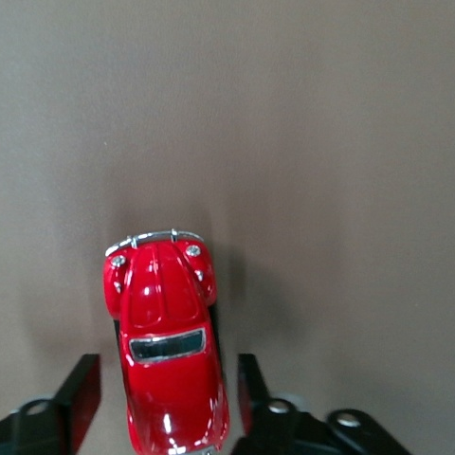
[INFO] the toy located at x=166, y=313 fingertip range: 4.1 centimeters
